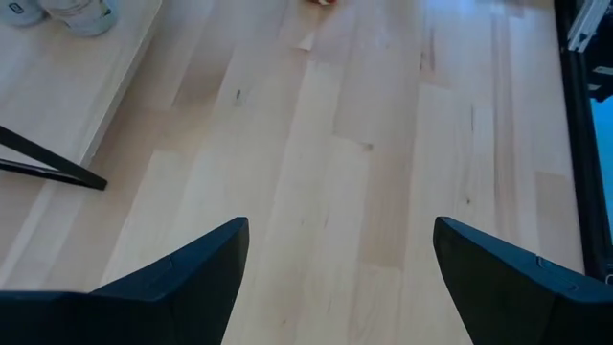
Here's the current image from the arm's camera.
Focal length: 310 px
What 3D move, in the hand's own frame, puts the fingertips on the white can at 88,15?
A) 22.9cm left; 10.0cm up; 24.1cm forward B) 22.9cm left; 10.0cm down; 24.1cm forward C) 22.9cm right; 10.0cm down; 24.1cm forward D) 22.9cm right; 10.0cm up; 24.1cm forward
A) 22.9cm left; 10.0cm up; 24.1cm forward
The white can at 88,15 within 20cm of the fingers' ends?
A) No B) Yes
A) No
